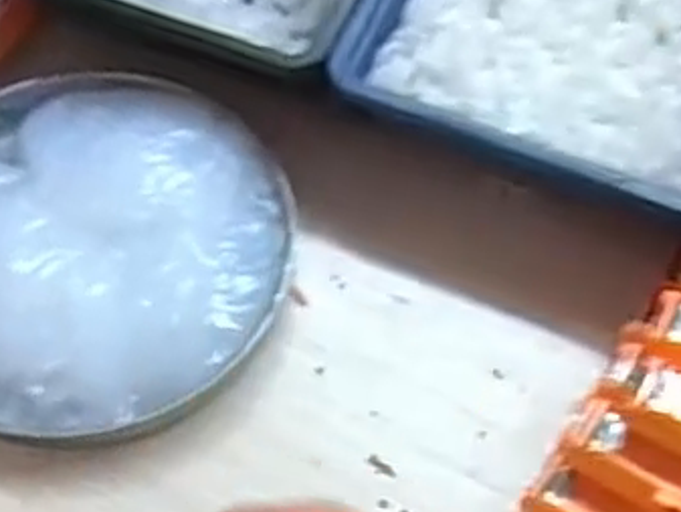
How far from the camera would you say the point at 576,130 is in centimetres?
40.1

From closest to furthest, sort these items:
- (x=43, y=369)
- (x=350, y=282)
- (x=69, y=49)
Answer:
1. (x=43, y=369)
2. (x=350, y=282)
3. (x=69, y=49)

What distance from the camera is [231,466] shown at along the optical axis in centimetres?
39.4

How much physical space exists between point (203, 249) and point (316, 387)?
61 mm

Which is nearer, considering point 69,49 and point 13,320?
point 13,320

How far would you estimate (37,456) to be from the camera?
1.293 feet

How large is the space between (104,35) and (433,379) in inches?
7.51

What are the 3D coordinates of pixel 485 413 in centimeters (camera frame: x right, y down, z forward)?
(4.9, 5.3, 40.0)

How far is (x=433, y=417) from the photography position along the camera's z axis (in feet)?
1.313

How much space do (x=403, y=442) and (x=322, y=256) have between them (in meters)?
0.076

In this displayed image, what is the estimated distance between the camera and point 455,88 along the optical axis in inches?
16.19

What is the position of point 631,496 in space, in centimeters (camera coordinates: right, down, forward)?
(8.6, 7.1, 35.2)

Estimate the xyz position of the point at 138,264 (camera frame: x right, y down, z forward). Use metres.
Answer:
(-0.068, 0.003, 0.400)

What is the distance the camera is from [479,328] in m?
0.416

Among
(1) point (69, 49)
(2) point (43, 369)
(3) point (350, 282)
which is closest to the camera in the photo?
(2) point (43, 369)

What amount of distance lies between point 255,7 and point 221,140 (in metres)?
0.069

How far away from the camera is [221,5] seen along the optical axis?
0.461m

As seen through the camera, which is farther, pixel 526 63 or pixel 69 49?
pixel 69 49

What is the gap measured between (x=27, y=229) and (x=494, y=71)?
17.0cm

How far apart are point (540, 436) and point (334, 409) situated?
0.228 ft

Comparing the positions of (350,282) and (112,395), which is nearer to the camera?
(112,395)

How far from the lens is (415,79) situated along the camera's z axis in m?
0.414

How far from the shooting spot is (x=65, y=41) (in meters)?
0.474
